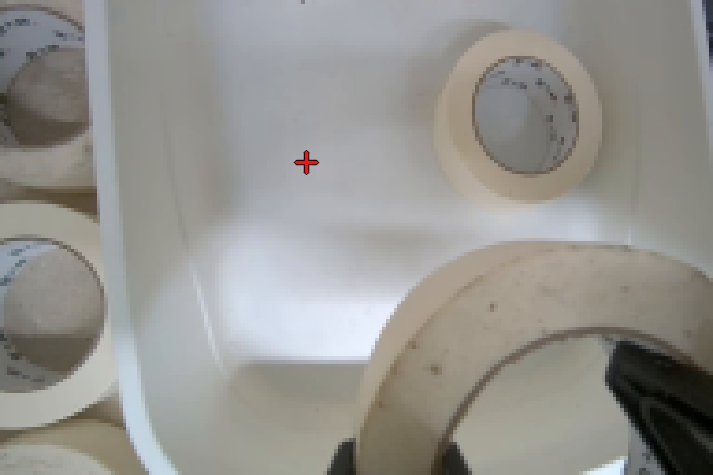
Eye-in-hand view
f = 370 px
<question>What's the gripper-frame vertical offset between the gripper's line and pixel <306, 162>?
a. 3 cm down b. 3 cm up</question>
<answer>b</answer>
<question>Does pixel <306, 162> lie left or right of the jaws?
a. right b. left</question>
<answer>b</answer>
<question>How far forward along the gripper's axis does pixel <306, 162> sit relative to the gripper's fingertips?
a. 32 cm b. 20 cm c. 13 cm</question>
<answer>b</answer>
